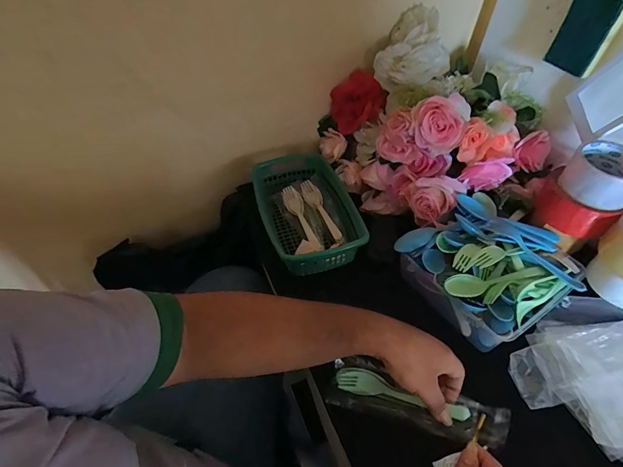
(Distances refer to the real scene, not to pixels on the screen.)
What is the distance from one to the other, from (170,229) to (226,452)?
0.45m

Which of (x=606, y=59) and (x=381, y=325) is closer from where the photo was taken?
(x=381, y=325)

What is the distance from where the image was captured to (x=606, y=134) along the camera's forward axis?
0.50 meters

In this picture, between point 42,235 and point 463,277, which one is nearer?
point 463,277

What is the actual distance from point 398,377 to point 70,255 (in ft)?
2.23

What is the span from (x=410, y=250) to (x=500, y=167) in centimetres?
20.1

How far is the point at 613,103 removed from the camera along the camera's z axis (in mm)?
494

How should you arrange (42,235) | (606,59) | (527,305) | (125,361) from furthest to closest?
(42,235)
(606,59)
(527,305)
(125,361)

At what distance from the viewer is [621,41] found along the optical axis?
1.564 feet

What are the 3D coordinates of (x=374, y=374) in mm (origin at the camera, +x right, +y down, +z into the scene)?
(78, 174, 422)

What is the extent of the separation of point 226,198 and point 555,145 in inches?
24.46

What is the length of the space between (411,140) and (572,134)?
0.28m

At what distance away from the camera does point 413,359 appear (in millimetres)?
352

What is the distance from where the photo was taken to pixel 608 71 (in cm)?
48.4

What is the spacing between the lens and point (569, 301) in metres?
0.45

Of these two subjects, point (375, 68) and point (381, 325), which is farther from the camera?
point (375, 68)

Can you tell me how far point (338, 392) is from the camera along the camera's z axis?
0.43m

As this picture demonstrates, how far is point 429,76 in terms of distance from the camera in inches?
22.84

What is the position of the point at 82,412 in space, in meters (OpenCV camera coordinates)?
(-0.180, 0.142, 0.280)

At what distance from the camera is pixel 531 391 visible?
40.2 centimetres

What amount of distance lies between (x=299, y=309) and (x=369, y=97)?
1.415ft

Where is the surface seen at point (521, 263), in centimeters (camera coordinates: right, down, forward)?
(29.9, 4.3, 48.5)

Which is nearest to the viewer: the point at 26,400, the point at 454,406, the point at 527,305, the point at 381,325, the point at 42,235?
the point at 26,400
